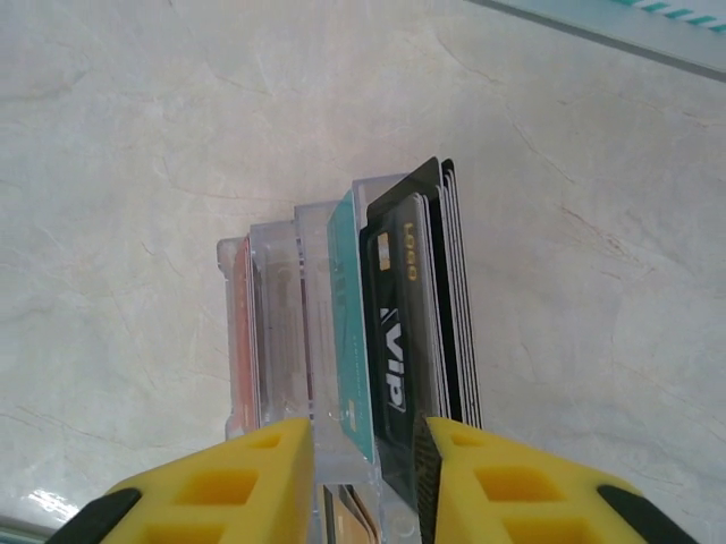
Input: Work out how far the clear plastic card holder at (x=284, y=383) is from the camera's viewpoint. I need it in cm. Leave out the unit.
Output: 18.5
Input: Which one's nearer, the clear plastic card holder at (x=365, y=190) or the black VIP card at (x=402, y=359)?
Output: black VIP card
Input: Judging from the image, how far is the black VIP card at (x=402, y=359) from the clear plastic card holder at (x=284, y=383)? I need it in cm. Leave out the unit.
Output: 8.0
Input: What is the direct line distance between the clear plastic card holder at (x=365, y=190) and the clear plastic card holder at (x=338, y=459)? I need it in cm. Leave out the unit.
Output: 10.2
